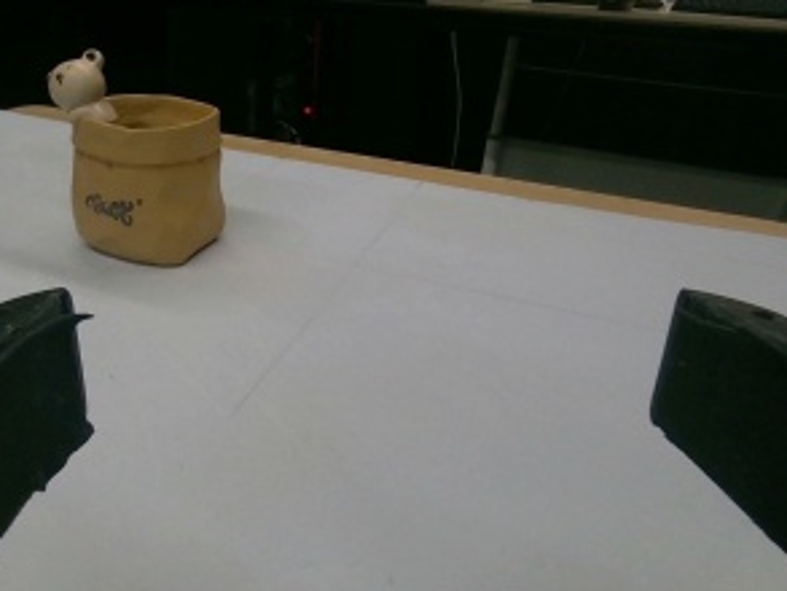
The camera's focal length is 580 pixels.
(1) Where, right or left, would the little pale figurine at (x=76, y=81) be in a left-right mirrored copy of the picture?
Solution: Right
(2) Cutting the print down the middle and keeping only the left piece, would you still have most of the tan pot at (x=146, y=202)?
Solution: Yes
